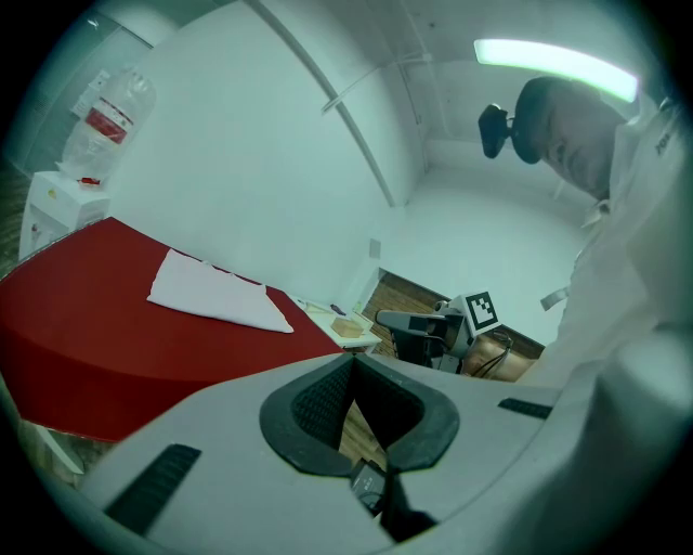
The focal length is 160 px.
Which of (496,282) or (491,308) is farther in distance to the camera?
(496,282)

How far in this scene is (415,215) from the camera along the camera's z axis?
1.797m

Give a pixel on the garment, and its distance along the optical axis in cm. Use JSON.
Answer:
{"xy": [216, 292], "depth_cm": 55.4}

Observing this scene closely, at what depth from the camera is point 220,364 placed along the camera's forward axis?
0.971 feet

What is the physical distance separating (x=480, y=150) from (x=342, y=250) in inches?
77.68

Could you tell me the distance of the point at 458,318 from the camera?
21.2 cm

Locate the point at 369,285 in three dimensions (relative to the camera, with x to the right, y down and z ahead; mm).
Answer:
(210, 122, 1833)

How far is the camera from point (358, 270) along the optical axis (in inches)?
72.45

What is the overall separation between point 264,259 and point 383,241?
1.190 meters

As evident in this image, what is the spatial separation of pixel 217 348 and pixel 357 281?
1.552 meters

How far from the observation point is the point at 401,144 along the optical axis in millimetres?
1403

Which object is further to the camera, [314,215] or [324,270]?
[324,270]

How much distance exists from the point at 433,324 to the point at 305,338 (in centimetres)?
62.7

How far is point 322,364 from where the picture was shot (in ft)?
0.297

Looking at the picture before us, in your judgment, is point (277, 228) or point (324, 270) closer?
point (277, 228)

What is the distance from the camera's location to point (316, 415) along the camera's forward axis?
0.221 ft

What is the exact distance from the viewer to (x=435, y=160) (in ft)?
5.923

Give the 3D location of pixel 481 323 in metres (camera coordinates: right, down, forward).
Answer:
(0.192, 0.072, 0.200)
